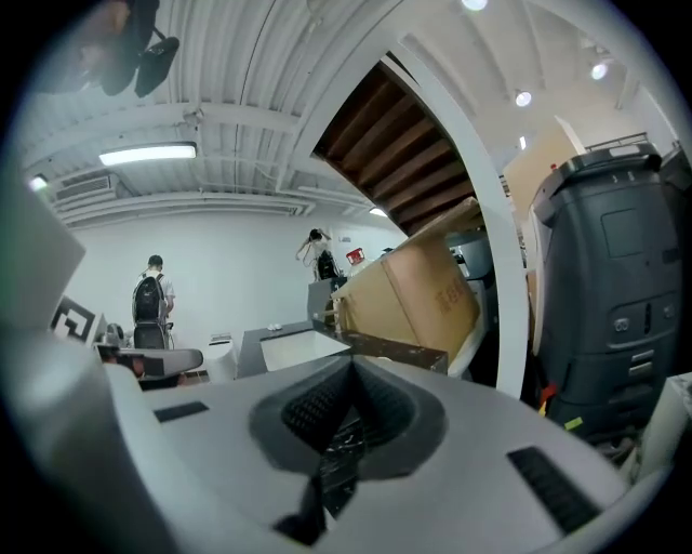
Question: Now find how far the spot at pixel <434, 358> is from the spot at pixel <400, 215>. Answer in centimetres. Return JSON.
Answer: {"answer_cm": 233.4}

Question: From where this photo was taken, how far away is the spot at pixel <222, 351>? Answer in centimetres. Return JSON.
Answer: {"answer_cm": 166.8}

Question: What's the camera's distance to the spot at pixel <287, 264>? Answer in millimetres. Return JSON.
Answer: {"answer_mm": 2781}

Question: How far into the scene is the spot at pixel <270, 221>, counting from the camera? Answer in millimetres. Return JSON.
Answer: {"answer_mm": 2701}

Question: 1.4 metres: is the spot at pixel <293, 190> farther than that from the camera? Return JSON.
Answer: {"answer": true}

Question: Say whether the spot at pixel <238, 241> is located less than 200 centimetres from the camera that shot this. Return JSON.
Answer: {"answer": false}

